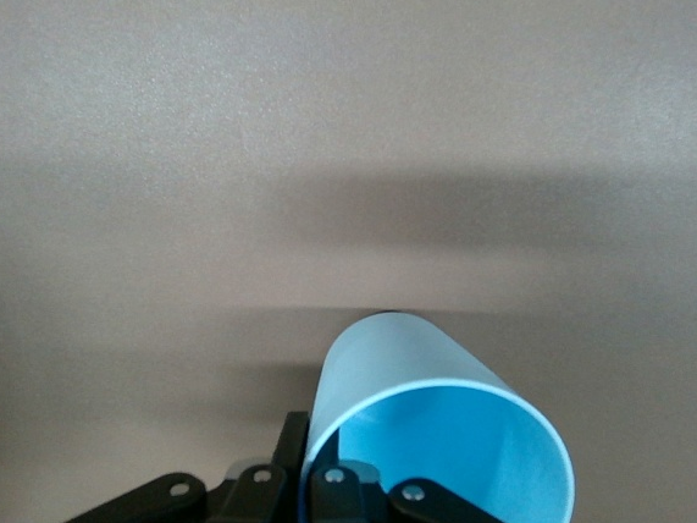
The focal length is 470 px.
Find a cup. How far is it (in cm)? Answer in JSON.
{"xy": [416, 408], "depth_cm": 21.3}
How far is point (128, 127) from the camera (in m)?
0.184
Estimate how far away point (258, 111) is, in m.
0.182
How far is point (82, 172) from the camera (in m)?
0.189
